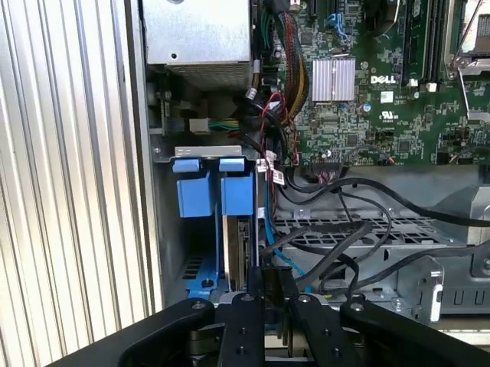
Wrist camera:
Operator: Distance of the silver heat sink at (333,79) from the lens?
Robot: 31.1 centimeters
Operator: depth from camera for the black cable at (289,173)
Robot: 33.9 centimeters
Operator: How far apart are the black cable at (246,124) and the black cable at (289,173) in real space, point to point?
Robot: 9.1 centimeters
